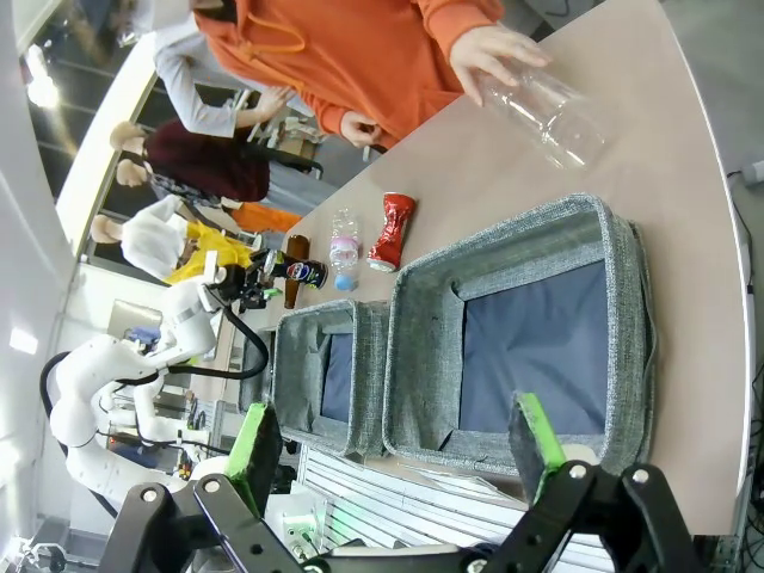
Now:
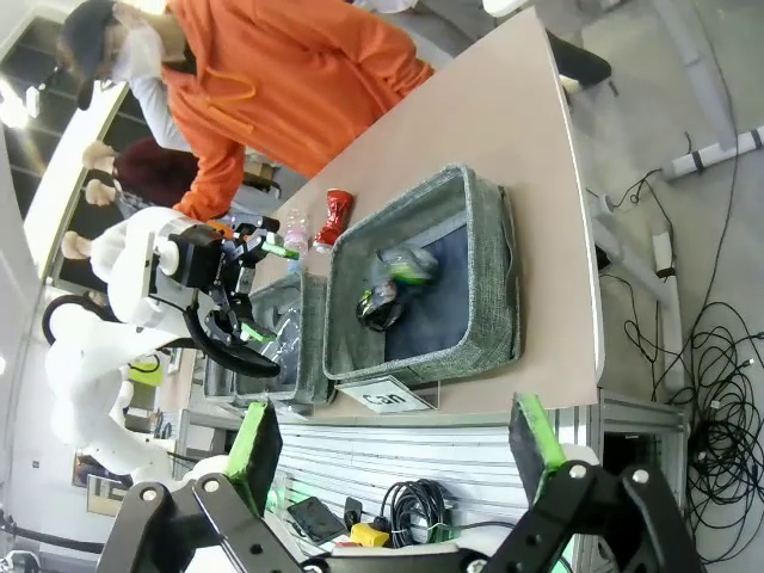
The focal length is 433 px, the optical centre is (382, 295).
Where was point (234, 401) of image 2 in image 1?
hidden
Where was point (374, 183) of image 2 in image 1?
[444, 189]
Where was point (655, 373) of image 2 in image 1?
hidden
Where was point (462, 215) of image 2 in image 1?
[574, 254]
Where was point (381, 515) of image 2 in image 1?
hidden
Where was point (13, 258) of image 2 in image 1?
[46, 238]
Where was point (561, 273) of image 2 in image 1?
[709, 359]
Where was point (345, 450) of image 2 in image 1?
[395, 488]
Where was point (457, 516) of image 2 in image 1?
out of view
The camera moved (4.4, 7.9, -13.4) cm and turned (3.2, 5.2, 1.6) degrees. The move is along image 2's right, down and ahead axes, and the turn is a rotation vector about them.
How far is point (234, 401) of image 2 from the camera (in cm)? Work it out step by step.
In image 1: hidden, so can't triangulate
Estimated depth ~ 94.1 cm
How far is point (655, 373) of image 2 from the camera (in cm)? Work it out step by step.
In image 1: hidden, so can't triangulate
Estimated depth ~ 103.7 cm
